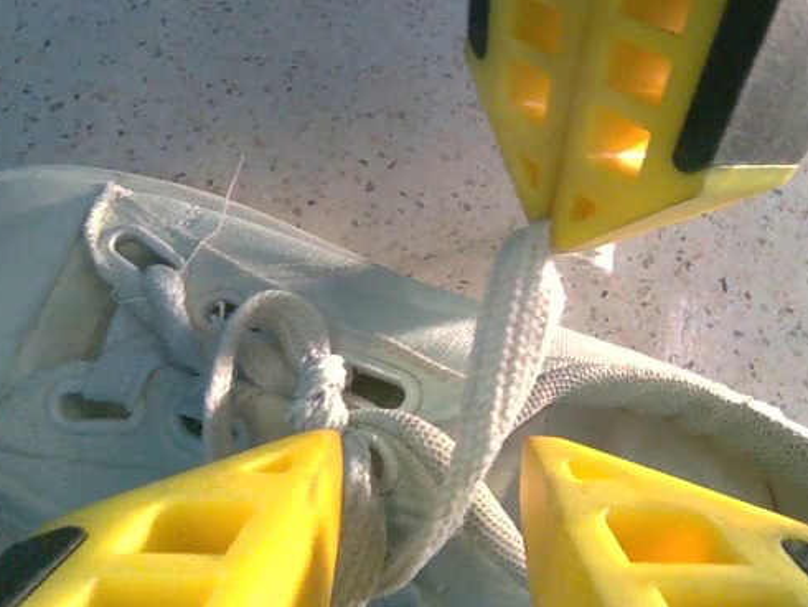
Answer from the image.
If the shoe were shoved to the right across the picture, would it head toward the middle or the edge?
The middle.
Viewing this photo the right way up, on which side of the knot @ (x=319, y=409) does the shoe appear: right or left?
Left.
